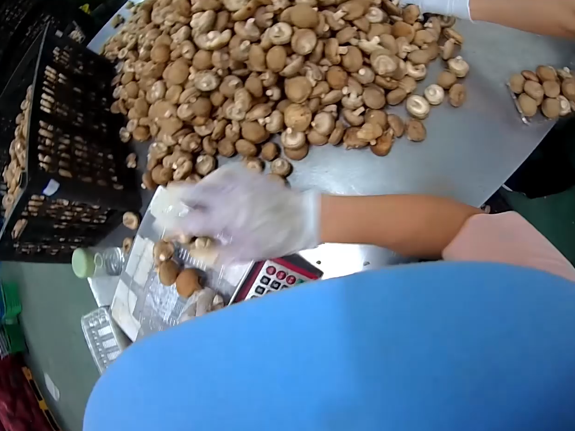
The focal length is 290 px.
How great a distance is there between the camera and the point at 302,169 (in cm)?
49.4

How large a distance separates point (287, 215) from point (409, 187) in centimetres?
25.0

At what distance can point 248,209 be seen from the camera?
11.09 inches

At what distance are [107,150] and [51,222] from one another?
222 millimetres

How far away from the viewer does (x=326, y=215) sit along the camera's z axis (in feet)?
0.986

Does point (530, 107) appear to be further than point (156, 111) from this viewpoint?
No

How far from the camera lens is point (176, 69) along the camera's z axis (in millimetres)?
435

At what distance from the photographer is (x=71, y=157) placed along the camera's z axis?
0.443 m

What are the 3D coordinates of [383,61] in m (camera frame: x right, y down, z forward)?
(0.145, -0.233, 0.370)

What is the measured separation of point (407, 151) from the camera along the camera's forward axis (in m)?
0.439

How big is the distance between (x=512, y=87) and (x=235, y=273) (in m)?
0.578

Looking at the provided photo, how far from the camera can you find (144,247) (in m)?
0.447

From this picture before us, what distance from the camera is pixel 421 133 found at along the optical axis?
413 mm

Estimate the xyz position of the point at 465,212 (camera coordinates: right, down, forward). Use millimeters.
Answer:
(212, -1, 293)

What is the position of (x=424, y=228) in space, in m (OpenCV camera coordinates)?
(0.150, 0.016, 0.288)

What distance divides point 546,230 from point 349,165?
2.031 feet

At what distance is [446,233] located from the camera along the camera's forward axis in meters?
0.290

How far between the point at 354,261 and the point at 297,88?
0.312m

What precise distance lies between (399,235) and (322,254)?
239 mm
